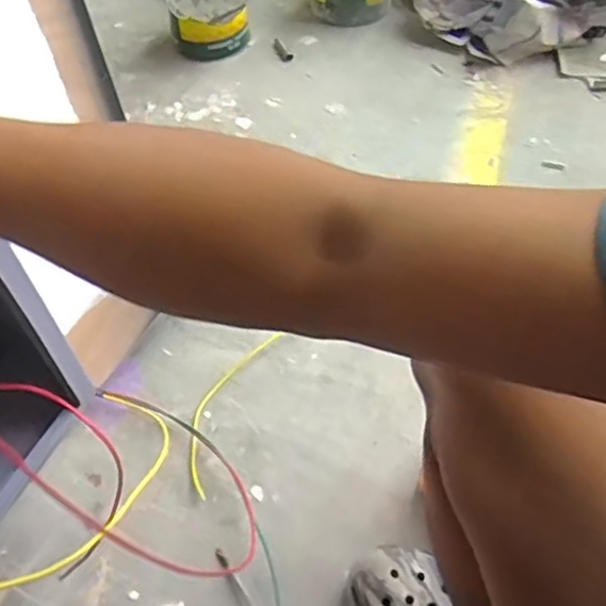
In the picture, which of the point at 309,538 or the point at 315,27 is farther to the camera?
the point at 315,27

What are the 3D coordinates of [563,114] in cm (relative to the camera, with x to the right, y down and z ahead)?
(43.0, -31.9, 117.5)

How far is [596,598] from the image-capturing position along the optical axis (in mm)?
397

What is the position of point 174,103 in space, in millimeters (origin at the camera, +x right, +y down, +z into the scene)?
(-234, -363, 1185)

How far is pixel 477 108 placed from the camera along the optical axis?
3.881 ft

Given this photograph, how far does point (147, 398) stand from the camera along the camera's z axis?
33.11 inches

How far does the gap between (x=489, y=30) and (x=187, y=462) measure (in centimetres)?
93.8

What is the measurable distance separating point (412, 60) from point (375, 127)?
0.701 ft

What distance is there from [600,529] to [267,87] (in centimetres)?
99.6

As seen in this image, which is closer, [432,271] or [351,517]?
[432,271]

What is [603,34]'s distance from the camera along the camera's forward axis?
50.61 inches

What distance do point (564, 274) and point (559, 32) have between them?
3.826 ft

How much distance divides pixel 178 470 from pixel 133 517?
6.8 centimetres

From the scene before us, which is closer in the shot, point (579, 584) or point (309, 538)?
point (579, 584)

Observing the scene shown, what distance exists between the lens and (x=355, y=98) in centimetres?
118.2

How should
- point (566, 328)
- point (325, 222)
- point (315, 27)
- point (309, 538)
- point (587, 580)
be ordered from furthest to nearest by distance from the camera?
point (315, 27) > point (309, 538) > point (587, 580) > point (325, 222) > point (566, 328)

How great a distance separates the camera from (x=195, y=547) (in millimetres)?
737

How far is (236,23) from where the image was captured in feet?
3.988

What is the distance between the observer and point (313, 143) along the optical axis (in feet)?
3.776

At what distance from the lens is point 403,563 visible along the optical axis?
2.303 feet

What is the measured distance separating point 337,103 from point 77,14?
0.640 m

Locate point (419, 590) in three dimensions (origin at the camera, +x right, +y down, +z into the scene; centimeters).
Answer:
(10.1, 25.9, 68.7)

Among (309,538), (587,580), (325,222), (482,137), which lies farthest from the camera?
(482,137)
